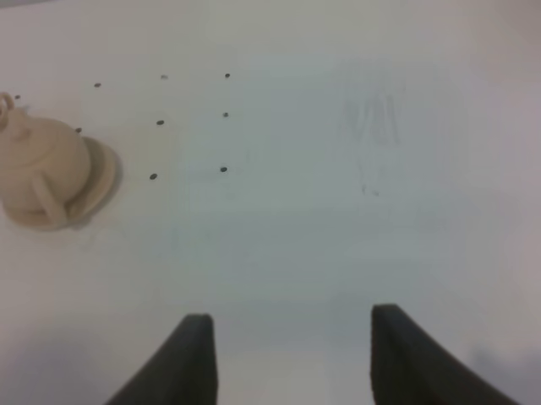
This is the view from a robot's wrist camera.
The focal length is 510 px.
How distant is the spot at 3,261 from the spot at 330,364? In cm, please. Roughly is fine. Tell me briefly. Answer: Just about 29 cm.
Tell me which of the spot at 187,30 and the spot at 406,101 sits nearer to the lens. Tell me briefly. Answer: The spot at 406,101.
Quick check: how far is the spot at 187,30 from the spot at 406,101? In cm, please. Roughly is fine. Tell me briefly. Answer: approx 28 cm
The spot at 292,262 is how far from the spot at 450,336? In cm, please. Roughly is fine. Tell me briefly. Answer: Somewhere around 13 cm.
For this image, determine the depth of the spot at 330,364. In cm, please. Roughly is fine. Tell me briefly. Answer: It's about 36 cm away.
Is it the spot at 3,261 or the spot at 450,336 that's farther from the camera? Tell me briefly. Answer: Farther: the spot at 3,261
